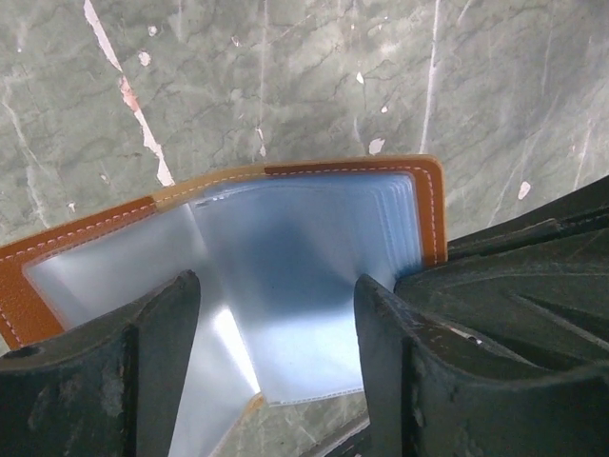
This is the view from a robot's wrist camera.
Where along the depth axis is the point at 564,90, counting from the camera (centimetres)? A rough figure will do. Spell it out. twenty-two centimetres
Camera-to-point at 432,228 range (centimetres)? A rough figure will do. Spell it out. thirteen centimetres
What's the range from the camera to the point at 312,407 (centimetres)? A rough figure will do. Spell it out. twenty centimetres
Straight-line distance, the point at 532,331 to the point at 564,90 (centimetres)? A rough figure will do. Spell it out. sixteen centimetres
